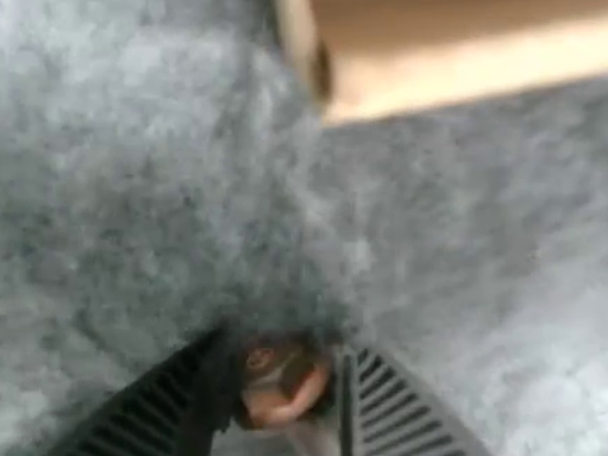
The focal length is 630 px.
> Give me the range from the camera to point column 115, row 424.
~9.7 centimeters
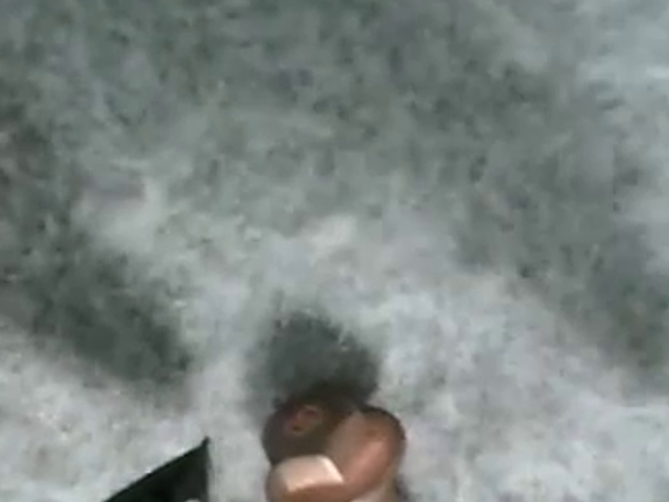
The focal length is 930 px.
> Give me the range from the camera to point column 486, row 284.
~12.5 centimeters
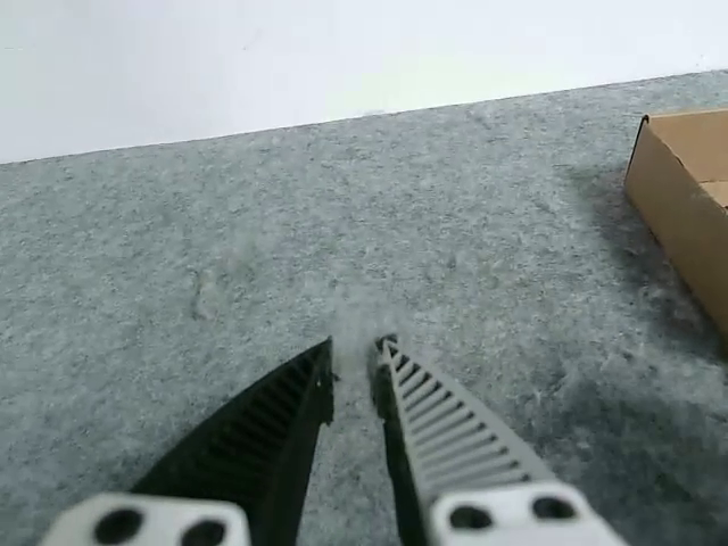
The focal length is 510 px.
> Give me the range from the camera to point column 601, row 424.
~21.0 centimeters
